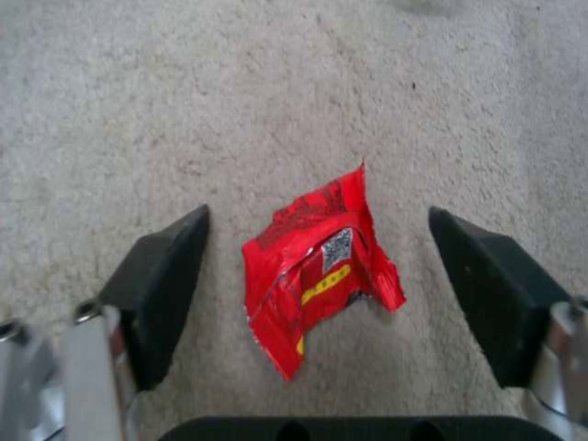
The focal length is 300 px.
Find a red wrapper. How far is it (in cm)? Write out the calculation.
Position in the image: (319, 258)
Opposite edges: (248, 318), (374, 235)
Size in pixels = sqrt((374 - 248)^2 + (318 - 235)^2) = 151 px
Physical size ≈ 5.5 cm
Depth = focal length * physical size / size in pixels = 300 * 5.5 / 151 = 10.9 cm
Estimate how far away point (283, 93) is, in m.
0.153
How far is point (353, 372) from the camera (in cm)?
12.2
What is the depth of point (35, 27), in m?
0.132
